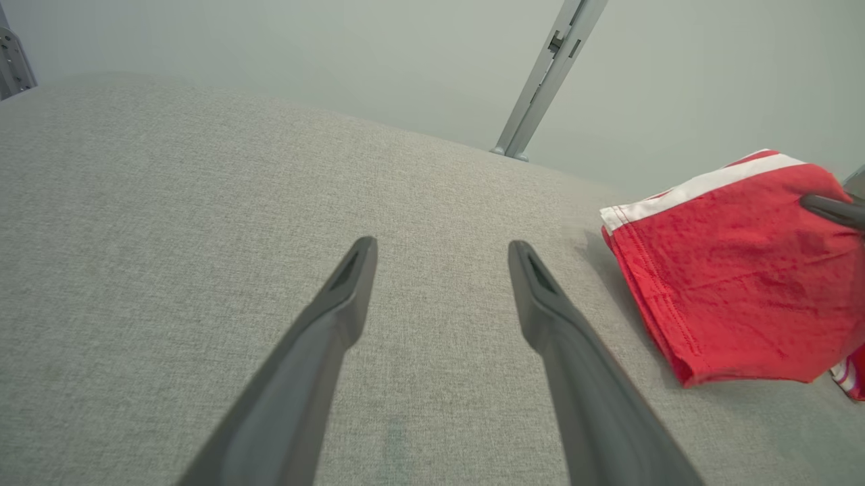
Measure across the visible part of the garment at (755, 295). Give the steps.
True span ≈ 15.3 cm
Edge pixels: (710, 173), (786, 379)
Span in pixels = sqrt((786 - 710)^2 + (379 - 173)^2) = 220 px
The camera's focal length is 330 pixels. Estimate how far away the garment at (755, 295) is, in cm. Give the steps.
Depth = focal length * true span / span in pixels = 330 * 15.3 / 220 = 22.9 cm
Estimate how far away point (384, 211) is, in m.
0.27
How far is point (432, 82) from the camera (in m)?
0.63
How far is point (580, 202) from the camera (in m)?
0.40
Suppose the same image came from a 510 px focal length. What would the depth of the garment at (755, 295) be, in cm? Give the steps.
Depth = focal length * true span / span in pixels = 510 * 15.3 / 220 = 35.5 cm
